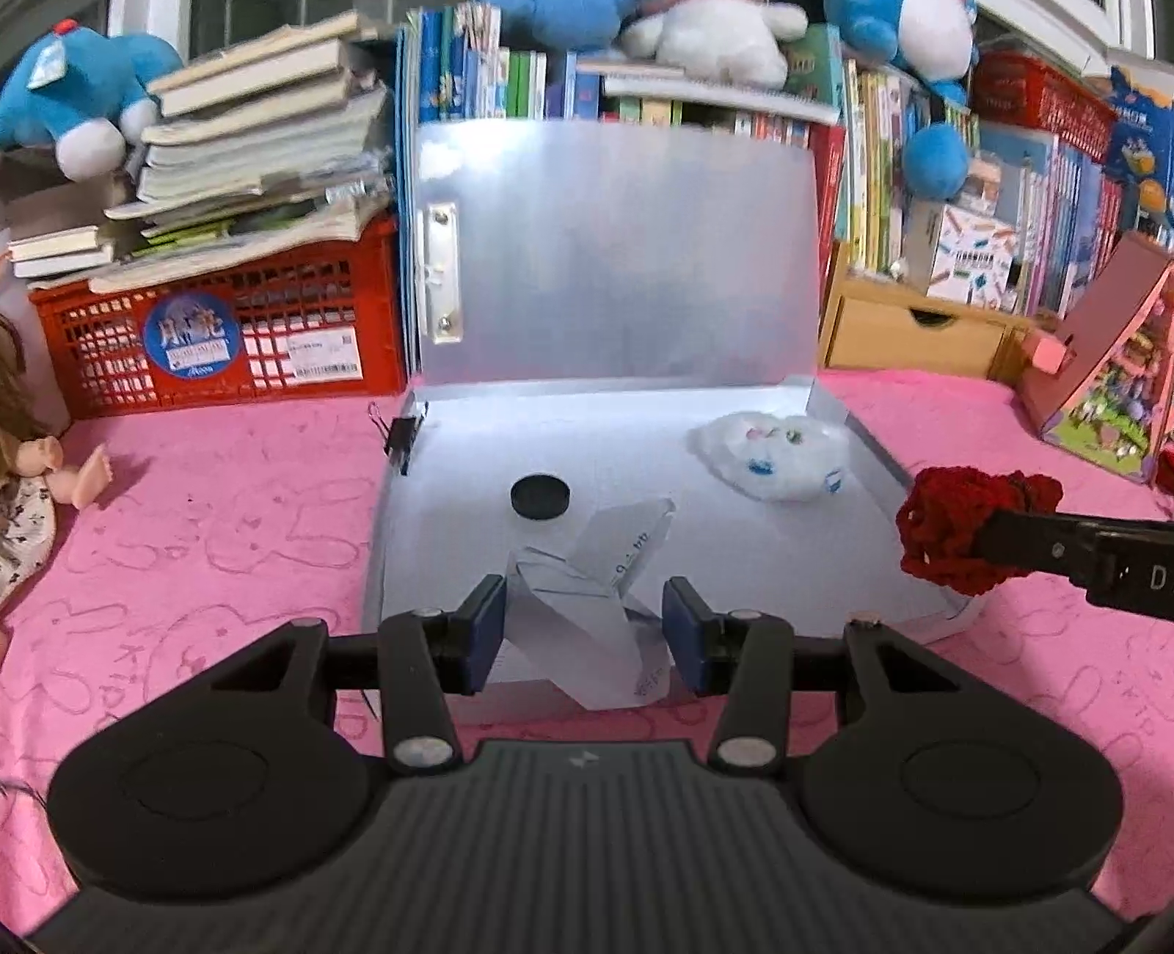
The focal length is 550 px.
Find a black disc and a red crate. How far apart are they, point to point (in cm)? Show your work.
Black disc: at (540, 494), depth ≈ 30.9 cm
Red crate: at (328, 286), depth ≈ 36.1 cm
Difference in the image plane ≈ 22.2 cm
Depth difference = 36.1 - 30.9 = 5.2 cm
Total distance = √(difference in the image plane² + depth difference²) = √(22.2² + 5.2²) = 22.8 cm
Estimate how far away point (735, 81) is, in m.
0.365
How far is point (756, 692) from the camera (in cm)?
7.4
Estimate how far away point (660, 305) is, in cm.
39.6
